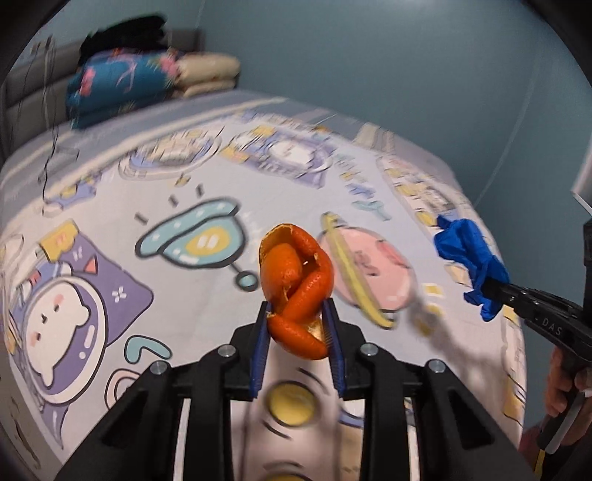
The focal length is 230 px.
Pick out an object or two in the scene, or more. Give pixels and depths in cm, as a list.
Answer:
- bag [468,254]: 16.0 cm
- cartoon-print bed sheet [166,207]: 30.5 cm

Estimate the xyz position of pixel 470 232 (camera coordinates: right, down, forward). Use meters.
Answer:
(0.152, -0.016, 0.156)

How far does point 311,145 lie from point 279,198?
11.42 inches

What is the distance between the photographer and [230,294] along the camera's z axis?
0.235 meters

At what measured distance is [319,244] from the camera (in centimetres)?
31.5

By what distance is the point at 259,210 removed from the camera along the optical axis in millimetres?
343

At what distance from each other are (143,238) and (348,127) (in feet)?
3.672

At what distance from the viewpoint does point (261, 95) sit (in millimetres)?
1341

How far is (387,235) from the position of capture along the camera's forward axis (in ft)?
1.185

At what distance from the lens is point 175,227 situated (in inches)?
11.12

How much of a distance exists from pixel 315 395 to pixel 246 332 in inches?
5.17

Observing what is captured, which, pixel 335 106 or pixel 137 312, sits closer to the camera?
pixel 137 312

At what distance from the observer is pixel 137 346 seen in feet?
0.533

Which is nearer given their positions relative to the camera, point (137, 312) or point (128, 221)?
point (137, 312)

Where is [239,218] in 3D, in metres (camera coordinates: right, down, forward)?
(-0.082, -0.048, 0.321)

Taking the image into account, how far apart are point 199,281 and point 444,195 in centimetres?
62.1

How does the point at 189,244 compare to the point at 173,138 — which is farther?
the point at 173,138

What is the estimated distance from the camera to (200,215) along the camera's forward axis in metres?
0.307
